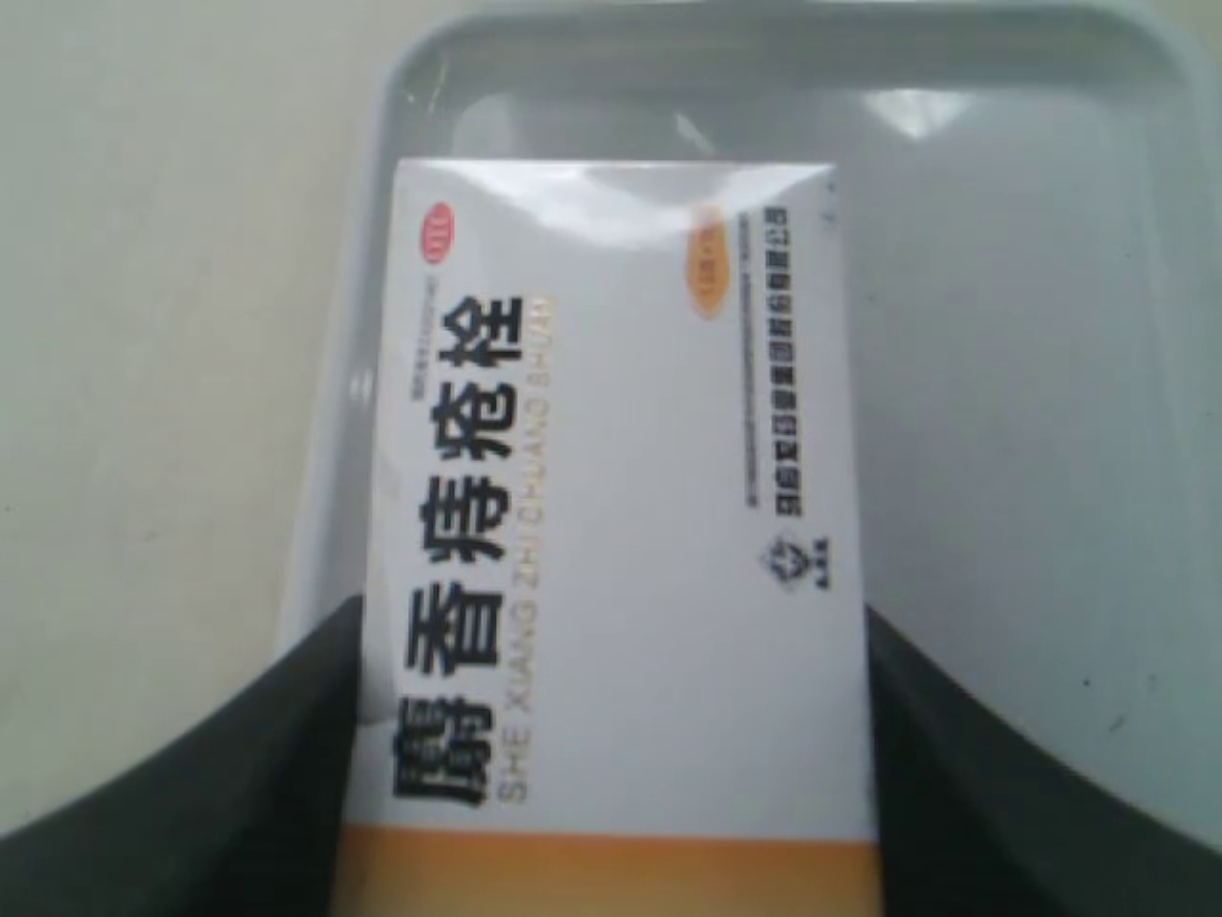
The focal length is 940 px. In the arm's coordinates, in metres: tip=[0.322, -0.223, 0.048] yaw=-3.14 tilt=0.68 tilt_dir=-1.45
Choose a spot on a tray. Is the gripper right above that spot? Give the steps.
Tray: pixel (1032, 287)
Spot straight below the gripper: (647, 689)
Gap right in the picture ≈ 0.082 m
Gap up in the picture ≈ 0.083 m
Picture right, in the arm's axes = (cos(yaw), sin(yaw)) = (cos(-3.14), sin(-3.14)) = (-1.000, -0.002)
Picture up, in the arm's axes = (-sin(yaw), cos(yaw)) = (0.002, -1.000)
Move = gap right × picture right + gap up × picture up = 0.082 × (-1.000, -0.002) + 0.083 × (0.002, -1.000) = (-0.082, -0.083) m
Target = tip + move = (0.322, -0.223) + (-0.082, -0.083) = (0.240, -0.306) m
Distance to move = √((-0.082)² + (-0.083)²) = 0.117 m
Lined up (within 0.02 m)? 0.117 ≥ 0.02, so no
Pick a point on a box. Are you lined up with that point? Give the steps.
Box: pixel (611, 480)
Spot straight below the gripper: (647, 689)
Gap right in the picture ≈ 0.001 m
Gap up in the picture ≈ 0.017 m
Picture right, in the arm's axes = (cos(yaw), sin(yaw)) = (cos(-3.14), sin(-3.14)) = (-1.000, -0.002)
Picture up, in the arm's axes = (-sin(yaw), cos(yaw)) = (0.002, -1.000)
Move = gap right × picture right + gap up × picture up = 0.001 × (-1.000, -0.002) + 0.017 × (0.002, -1.000) = (-0.001, -0.017) m
Target = tip + move = (0.322, -0.223) + (-0.001, -0.017) = (0.321, -0.240) m
Distance to move = √((-0.001)² + (-0.017)²) = 0.017 m
Lined up (within 0.02 m)? 0.017 < 0.02, so yes
